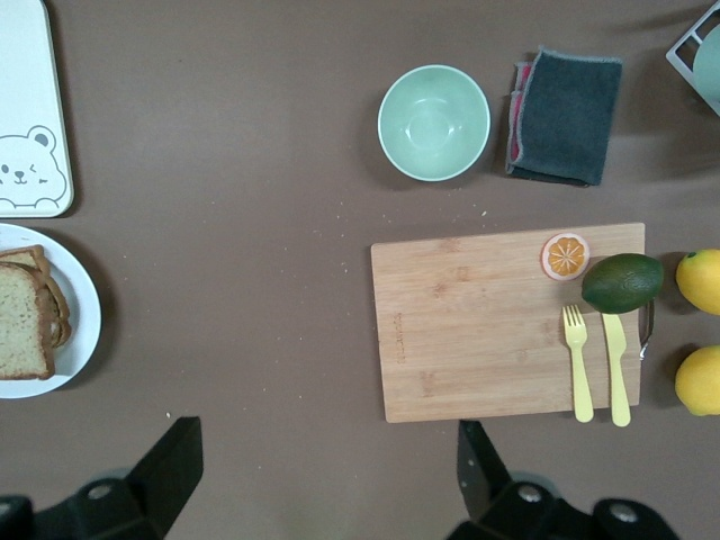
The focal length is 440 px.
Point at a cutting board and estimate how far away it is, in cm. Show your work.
Location: (470, 336)
Edges: (507, 233), (521, 413)
Span in pixels = √((521 - 507)² + (413 - 233)²) = 181 px
True span ≈ 23.7 cm
Depth = focal length × true span / span in pixels = 440 × 23.7 / 181 = 57.6 cm
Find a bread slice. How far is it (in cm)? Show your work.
Location: (26, 332)
Edges: (27, 268), (27, 378)
Span in pixels = 378 - 268 = 110 px
True span ≈ 13.5 cm
Depth = focal length × true span / span in pixels = 440 × 13.5 / 110 = 54.0 cm
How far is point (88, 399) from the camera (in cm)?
60.5
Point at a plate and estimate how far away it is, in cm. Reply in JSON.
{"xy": [69, 272], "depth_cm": 55.0}
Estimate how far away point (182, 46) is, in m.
0.51
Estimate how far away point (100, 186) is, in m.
0.55
